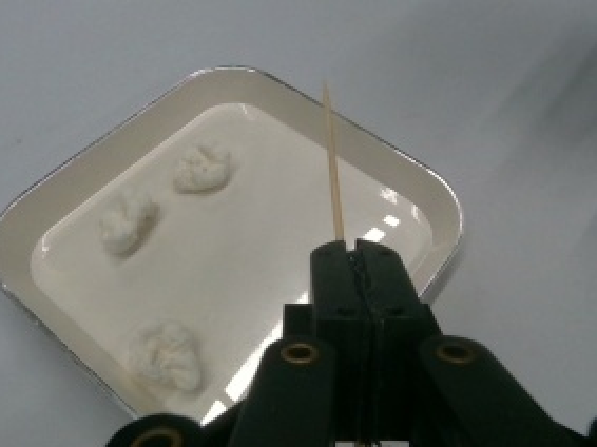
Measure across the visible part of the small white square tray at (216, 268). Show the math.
Actual size ≈ 15.0 cm
Edge pixels: (72, 354), (317, 104)
Apparent size = √((317 - 72)² + (354 - 104)²) = 350 px
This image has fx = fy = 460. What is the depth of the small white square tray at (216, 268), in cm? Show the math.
Depth = focal length · actual size / apparent size = 460 · 15.0 / 350 = 19.7 cm
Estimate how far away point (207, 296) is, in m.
0.183
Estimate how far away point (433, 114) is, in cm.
24.4
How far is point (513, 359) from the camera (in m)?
0.178
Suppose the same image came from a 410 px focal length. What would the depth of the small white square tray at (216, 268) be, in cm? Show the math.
Depth = focal length · actual size / apparent size = 410 · 15.0 / 350 = 17.6 cm
